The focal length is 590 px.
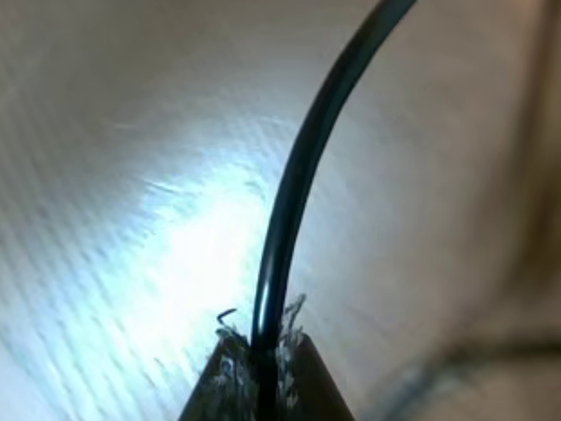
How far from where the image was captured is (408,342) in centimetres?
16.6

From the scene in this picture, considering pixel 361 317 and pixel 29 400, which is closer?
pixel 361 317

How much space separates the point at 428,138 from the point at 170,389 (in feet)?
0.379

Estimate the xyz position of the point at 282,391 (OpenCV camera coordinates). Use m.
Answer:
(0.000, 0.023, 0.076)

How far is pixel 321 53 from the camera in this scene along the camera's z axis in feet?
0.508

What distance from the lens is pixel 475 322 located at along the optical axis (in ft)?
0.521

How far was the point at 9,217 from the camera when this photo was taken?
20.1 centimetres

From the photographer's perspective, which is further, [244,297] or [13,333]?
[13,333]

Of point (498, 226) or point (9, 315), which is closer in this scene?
point (498, 226)

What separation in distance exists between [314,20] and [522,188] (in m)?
0.068

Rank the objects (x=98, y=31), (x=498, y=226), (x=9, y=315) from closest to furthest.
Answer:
1. (x=498, y=226)
2. (x=98, y=31)
3. (x=9, y=315)

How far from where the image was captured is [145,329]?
0.193 meters

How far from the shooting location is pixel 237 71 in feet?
0.536

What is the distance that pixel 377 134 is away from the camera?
15.5cm

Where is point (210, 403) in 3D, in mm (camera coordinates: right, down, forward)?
(-9, 25, 79)

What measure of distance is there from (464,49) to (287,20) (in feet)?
0.152

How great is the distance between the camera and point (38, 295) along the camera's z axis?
204mm

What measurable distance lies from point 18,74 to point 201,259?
0.086 metres

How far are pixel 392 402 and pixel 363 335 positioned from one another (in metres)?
0.021

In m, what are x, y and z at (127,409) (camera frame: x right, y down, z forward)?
(-0.053, 0.068, 0.202)

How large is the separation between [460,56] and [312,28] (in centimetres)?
3.9

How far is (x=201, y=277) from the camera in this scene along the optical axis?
18.2cm

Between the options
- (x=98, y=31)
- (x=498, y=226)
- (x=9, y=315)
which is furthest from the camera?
(x=9, y=315)
